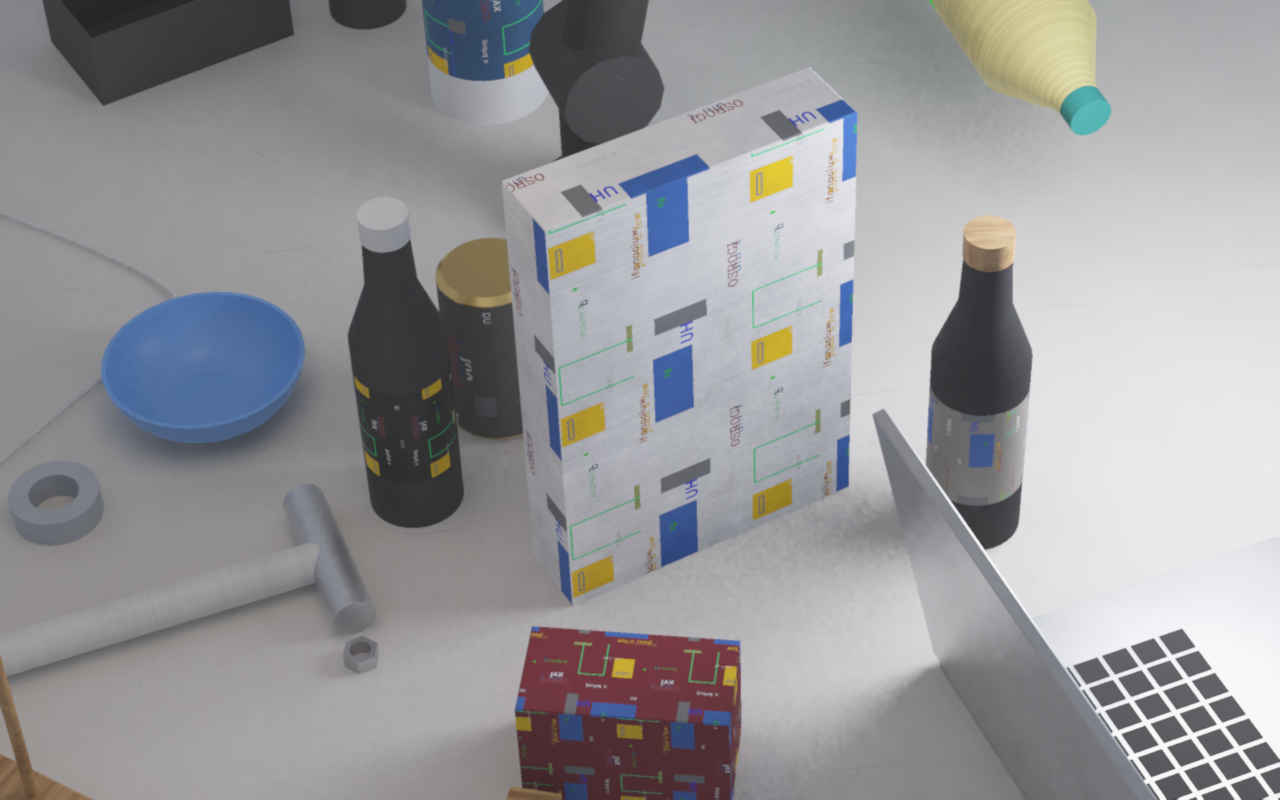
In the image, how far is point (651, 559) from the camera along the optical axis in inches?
68.46

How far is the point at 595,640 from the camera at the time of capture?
5.258ft

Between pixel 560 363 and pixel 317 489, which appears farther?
pixel 317 489

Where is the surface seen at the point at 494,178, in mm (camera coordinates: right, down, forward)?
(-105, -159, 2037)

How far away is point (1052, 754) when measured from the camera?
147.2 cm

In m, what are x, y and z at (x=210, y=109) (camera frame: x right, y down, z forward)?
(-0.320, -0.216, 2.109)

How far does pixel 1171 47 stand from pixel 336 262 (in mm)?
651

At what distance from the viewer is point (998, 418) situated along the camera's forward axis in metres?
1.68

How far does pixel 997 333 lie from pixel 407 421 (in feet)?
1.18

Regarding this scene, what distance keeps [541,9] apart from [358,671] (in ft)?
1.92

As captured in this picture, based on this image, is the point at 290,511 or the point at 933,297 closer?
the point at 290,511

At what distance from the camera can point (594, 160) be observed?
1568 mm

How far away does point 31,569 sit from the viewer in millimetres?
1767

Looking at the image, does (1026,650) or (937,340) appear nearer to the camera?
(1026,650)

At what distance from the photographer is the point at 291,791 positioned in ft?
5.35

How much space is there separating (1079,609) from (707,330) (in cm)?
28.5

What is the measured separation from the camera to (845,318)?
1.69 m
